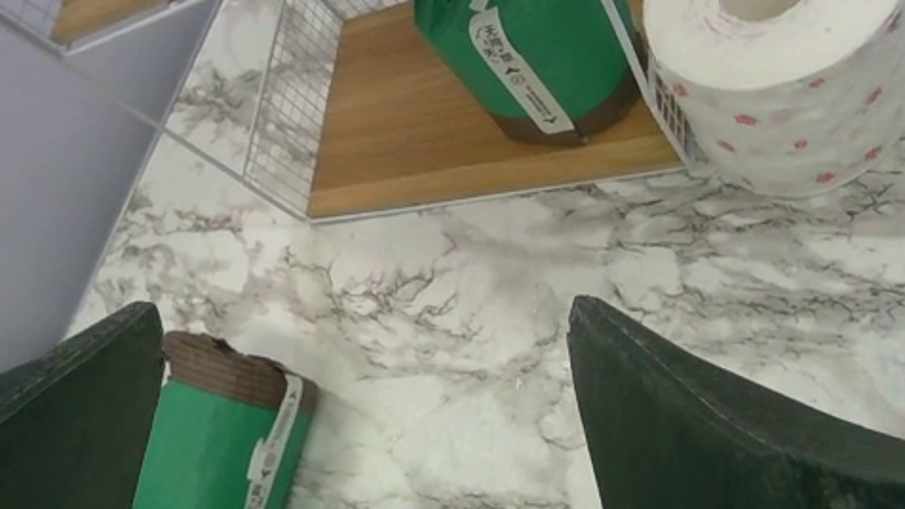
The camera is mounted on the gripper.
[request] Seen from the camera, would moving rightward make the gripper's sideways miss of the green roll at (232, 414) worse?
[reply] yes
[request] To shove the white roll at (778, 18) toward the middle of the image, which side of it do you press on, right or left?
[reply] right
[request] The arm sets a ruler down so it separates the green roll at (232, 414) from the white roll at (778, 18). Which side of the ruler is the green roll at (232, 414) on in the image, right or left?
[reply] left
